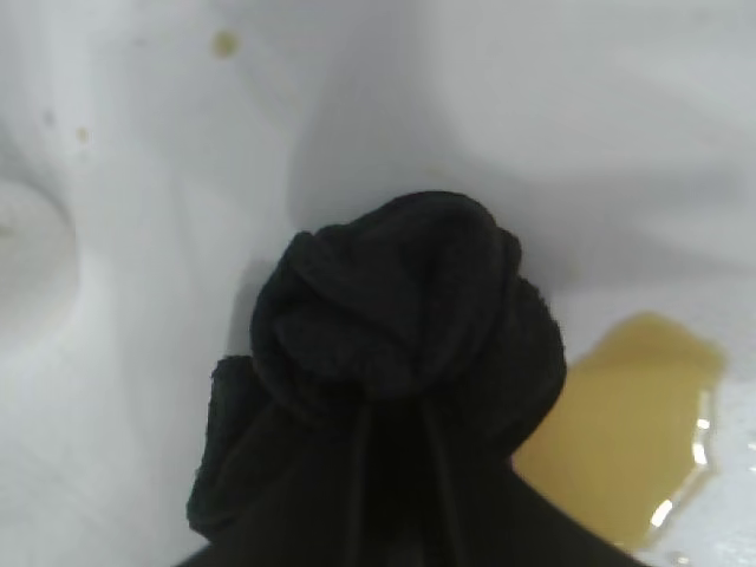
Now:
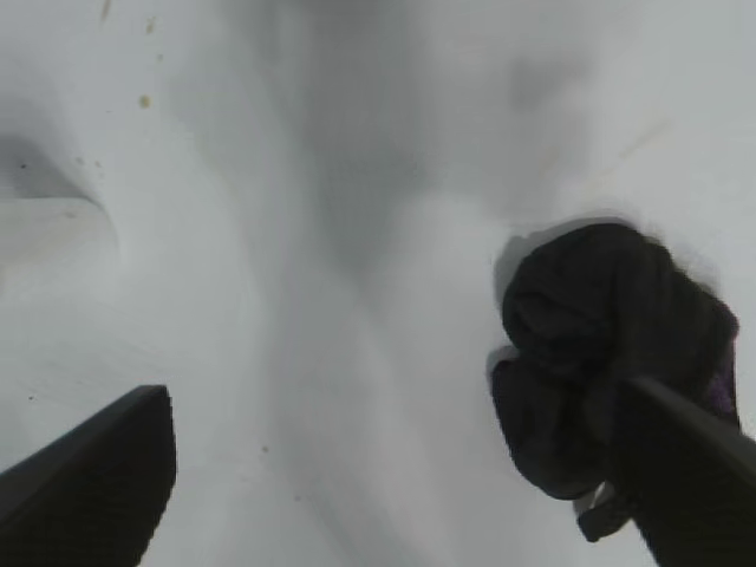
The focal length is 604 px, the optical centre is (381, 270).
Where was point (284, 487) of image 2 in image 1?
out of view
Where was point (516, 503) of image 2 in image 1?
out of view
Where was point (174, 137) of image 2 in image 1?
[248, 133]
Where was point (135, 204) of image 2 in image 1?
[130, 233]
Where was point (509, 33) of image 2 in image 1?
out of view
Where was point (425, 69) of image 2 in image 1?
out of view
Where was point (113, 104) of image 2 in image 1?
[135, 34]
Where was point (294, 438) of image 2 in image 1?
out of view
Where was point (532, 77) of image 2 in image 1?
out of view
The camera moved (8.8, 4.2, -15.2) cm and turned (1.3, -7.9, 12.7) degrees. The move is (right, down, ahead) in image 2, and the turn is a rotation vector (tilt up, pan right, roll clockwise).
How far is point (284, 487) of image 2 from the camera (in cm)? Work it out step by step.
In image 1: out of view, so can't triangulate
Estimated depth ≈ 33.3 cm
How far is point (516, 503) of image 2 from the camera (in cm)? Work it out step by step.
In image 1: out of view, so can't triangulate
Estimated depth ≈ 27.9 cm
